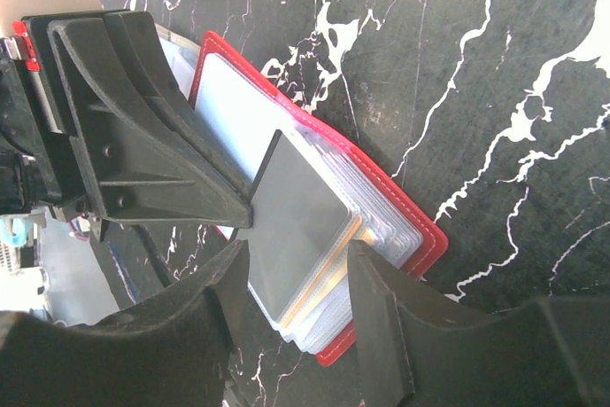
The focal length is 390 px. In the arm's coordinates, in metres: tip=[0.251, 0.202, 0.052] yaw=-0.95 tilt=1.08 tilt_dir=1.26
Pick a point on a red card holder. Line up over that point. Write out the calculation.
Red card holder: pixel (430, 251)
Spot straight below the gripper: (326, 241)
Gap right in the picture ~ 0.035 m
Gap up in the picture ~ -0.003 m
Picture right, in the arm's axes = (cos(yaw), sin(yaw)) = (cos(-0.95), sin(-0.95)) = (0.582, -0.813)
Picture up, in the arm's axes = (-sin(yaw), cos(yaw)) = (0.813, 0.582)
Move = gap right * picture right + gap up * picture up = 0.035 * (0.582, -0.813) + (-0.003) * (0.813, 0.582) = (0.018, -0.030) m
Target = tip + move = (0.251, 0.202) + (0.018, -0.030) = (0.269, 0.172) m
Length of the move = sqrt(0.018**2 + (-0.030)**2) = 0.035 m
Already lined up (within 0.02 m)? 0.035 >= 0.02, so no
